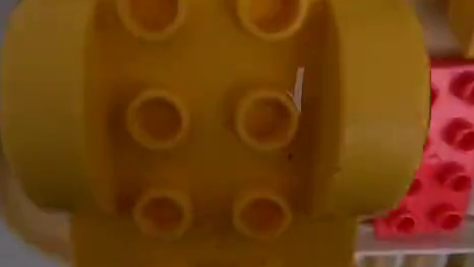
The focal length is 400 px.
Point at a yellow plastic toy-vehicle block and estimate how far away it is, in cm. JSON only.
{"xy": [216, 198], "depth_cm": 6.5}
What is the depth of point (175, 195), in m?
0.06
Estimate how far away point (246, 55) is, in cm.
5.7
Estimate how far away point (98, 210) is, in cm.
6.2
